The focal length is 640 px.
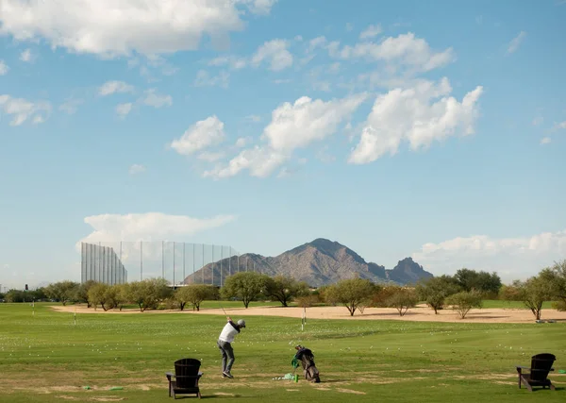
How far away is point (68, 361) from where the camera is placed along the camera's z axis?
2852cm

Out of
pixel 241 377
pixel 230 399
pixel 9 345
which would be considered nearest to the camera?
pixel 230 399

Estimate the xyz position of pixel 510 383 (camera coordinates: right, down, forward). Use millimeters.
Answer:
(7338, 5865, 20703)

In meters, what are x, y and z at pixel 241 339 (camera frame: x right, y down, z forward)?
(-2.98, 9.76, 45.56)

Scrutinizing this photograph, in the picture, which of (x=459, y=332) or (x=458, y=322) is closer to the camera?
(x=459, y=332)

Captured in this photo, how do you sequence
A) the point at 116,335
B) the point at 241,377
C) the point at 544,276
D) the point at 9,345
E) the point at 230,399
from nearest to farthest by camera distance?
the point at 230,399, the point at 241,377, the point at 9,345, the point at 116,335, the point at 544,276

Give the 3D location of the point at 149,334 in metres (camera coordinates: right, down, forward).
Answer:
(-11.36, 11.32, 54.72)

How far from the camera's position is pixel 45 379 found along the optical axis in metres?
22.2

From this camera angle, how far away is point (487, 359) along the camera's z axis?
28656 millimetres

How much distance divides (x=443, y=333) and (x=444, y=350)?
45.0 feet

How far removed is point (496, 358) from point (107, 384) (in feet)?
57.3

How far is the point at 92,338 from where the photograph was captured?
1935 inches

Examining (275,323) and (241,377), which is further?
(275,323)

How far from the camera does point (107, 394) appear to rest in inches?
722

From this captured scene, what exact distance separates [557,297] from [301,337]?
35792 millimetres

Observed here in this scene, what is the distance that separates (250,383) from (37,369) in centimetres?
974

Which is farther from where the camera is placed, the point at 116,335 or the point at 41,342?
the point at 116,335

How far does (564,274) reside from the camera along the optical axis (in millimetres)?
66562

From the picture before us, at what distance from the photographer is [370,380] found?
2147 centimetres

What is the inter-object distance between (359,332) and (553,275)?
27.4 meters

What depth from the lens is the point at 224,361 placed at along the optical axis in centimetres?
2266

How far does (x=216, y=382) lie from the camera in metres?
21.3

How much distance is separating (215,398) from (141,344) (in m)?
22.9
